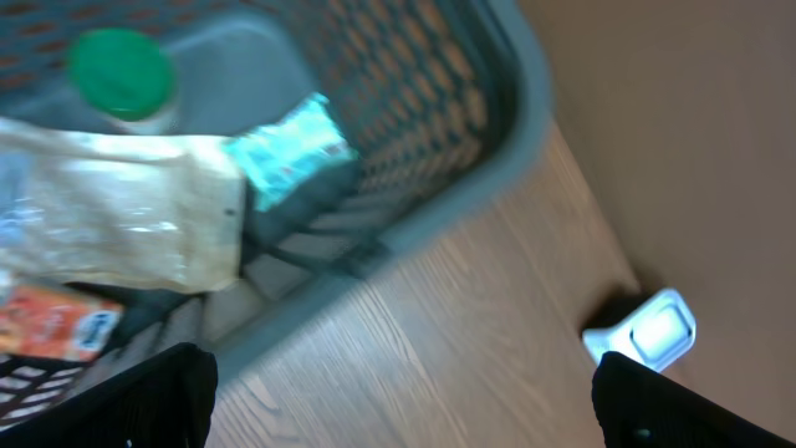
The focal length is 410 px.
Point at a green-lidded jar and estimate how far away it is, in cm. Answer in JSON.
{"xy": [120, 69], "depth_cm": 30.5}
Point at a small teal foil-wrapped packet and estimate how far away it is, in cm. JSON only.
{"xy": [289, 148], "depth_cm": 40.7}
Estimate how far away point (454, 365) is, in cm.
51.9
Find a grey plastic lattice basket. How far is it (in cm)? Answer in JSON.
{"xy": [427, 69], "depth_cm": 30.2}
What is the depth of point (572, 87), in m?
0.597
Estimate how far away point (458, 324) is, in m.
0.526
